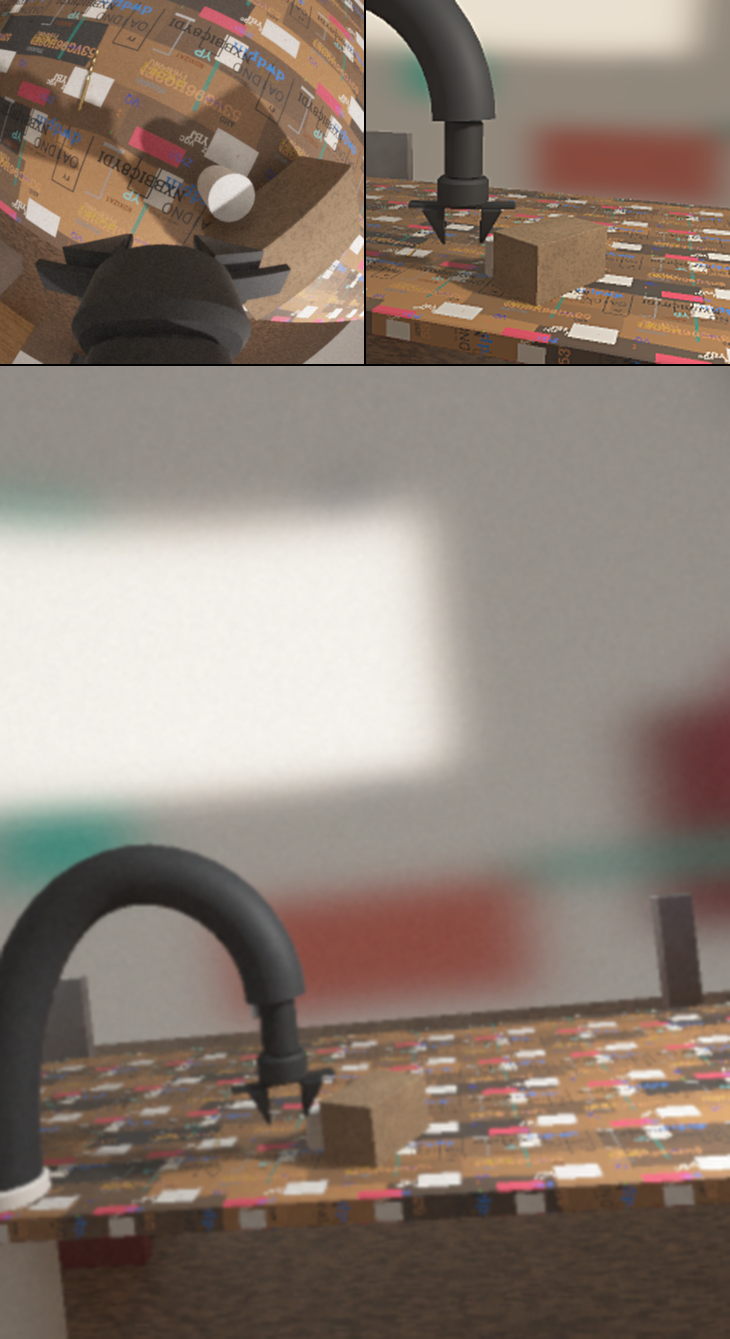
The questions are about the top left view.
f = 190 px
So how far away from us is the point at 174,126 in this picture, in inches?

Approx. 6.4 in.

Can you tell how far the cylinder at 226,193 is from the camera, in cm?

Approx. 12.7 cm.

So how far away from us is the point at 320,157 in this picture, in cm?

Approx. 17.9 cm.

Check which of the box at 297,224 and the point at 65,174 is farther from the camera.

The point at 65,174.

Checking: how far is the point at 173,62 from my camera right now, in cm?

Approx. 14.9 cm.

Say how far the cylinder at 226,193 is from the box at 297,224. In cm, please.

Approx. 5.6 cm.

